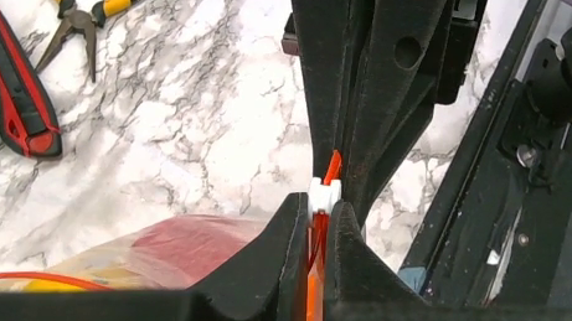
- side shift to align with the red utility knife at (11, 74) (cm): left by 25.3
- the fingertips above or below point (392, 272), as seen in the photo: above
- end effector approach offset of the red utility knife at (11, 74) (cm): 21.3
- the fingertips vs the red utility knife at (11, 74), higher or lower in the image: lower
